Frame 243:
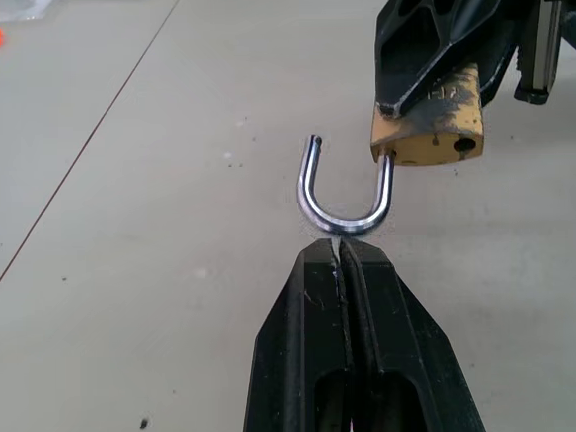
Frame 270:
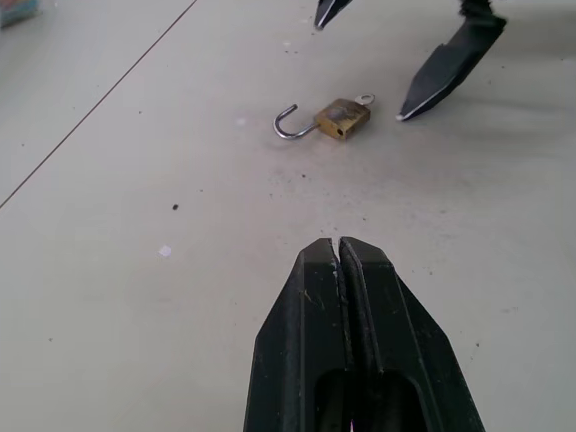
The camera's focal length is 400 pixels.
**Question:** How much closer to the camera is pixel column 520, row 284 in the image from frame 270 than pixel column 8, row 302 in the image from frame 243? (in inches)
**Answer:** 1.3in

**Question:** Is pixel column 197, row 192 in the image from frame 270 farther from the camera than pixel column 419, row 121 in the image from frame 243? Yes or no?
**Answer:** Yes

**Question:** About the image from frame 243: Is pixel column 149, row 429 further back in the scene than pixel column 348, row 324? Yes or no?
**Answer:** Yes

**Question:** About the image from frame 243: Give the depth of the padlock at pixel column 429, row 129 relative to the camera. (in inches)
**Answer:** 3.4in

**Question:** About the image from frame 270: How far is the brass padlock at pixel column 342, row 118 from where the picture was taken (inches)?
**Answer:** 8.7in

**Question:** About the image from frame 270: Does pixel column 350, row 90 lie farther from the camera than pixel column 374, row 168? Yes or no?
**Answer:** Yes

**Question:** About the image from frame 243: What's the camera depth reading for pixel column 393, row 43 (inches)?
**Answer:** 3.7in

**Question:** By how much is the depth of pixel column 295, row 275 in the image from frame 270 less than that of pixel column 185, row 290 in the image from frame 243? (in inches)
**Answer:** 4.4in

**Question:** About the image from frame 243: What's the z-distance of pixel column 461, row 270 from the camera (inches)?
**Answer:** 7.2in

